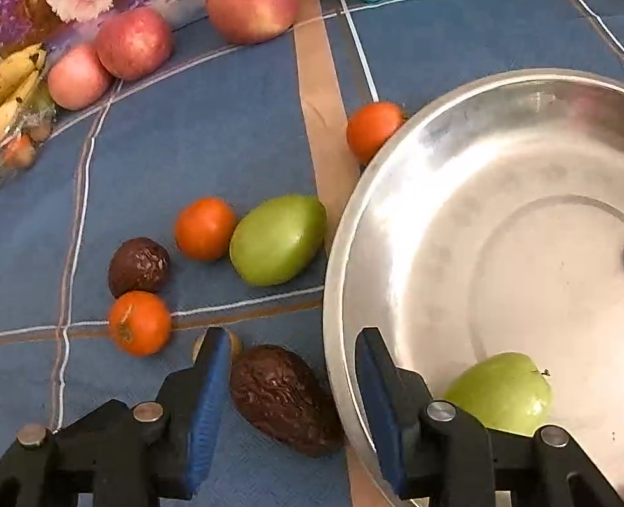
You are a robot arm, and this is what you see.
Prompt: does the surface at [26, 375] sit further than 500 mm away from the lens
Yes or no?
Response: No.

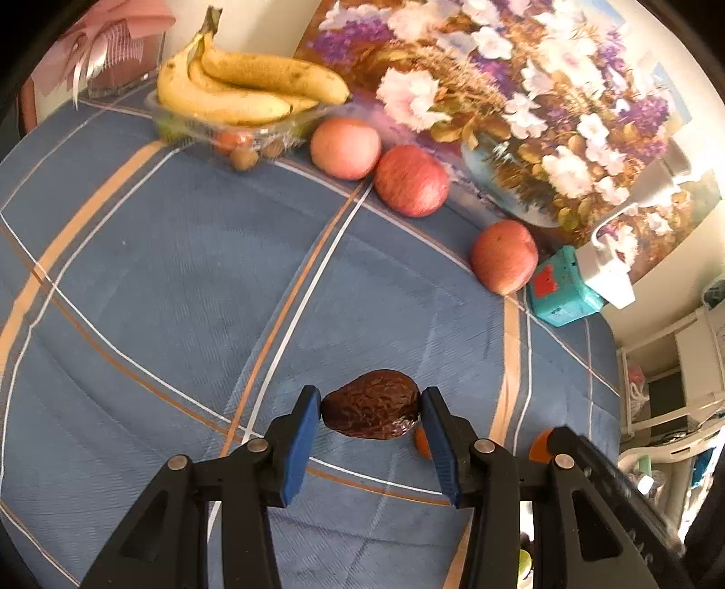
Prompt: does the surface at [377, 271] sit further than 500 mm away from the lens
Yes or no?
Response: No.

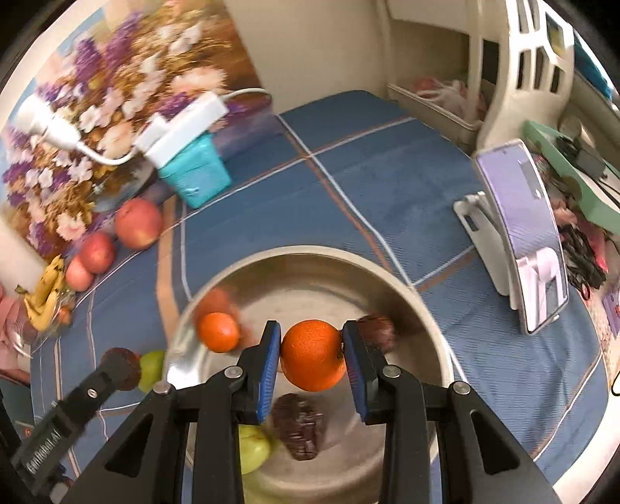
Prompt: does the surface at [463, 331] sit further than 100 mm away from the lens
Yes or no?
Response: Yes.

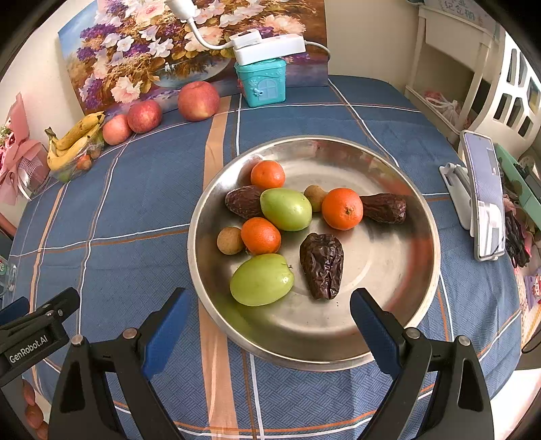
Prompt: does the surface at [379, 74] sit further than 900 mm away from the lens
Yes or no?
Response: No.

